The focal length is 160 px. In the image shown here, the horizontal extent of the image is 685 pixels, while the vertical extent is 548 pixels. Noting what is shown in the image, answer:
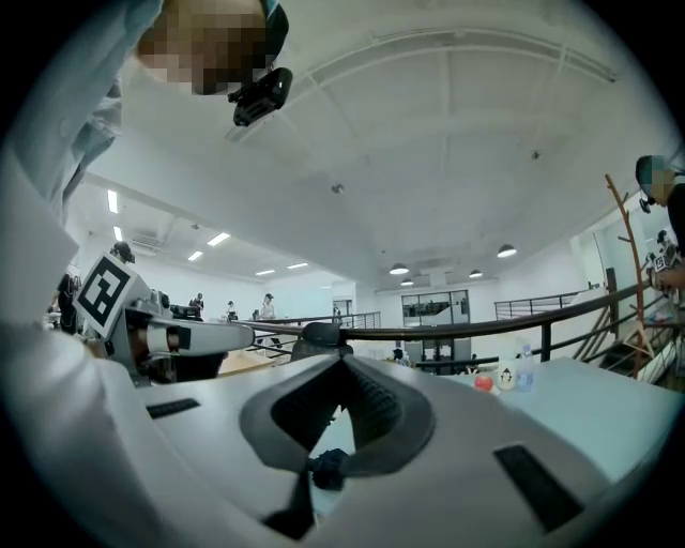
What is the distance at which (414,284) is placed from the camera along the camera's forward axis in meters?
6.426

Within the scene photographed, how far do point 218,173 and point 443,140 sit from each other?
3.417 m

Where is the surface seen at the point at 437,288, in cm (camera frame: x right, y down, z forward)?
(379.6, 58.1, 611.1)

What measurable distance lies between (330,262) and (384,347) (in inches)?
191.72

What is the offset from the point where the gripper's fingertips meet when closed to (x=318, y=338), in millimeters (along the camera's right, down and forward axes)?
(-176, 387, 940)

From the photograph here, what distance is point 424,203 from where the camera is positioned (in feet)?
11.167

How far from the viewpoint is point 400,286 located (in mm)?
6544

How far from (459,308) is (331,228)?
5.856m

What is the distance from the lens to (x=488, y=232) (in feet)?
13.310

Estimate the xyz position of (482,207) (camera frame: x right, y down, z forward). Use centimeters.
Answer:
(348.8, -171.8, 319.5)

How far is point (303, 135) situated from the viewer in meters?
1.916

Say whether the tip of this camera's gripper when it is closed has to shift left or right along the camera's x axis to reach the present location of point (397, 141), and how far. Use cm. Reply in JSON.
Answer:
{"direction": "right", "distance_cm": 84.2}

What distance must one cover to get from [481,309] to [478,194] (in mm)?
4691

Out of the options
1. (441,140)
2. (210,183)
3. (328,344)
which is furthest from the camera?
(441,140)

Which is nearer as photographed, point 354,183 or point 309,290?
point 354,183

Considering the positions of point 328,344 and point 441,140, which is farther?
point 441,140

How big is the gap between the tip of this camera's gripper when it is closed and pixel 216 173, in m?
2.654

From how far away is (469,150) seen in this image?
197.4 cm

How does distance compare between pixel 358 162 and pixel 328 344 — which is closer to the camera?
pixel 328 344

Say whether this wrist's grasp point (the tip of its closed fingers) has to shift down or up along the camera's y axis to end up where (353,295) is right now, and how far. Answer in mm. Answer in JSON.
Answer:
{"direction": "down", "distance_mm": 725}

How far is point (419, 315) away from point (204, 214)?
7.041 m

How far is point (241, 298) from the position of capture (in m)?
5.838

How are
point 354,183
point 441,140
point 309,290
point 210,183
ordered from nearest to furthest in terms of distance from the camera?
point 210,183 < point 441,140 < point 354,183 < point 309,290

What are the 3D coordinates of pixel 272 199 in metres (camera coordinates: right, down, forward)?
(-1.225, -1.259, 2.430)

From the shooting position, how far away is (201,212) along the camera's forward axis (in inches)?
59.83

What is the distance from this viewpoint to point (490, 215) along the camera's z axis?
11.127 ft

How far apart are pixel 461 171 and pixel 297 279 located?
5.979 meters
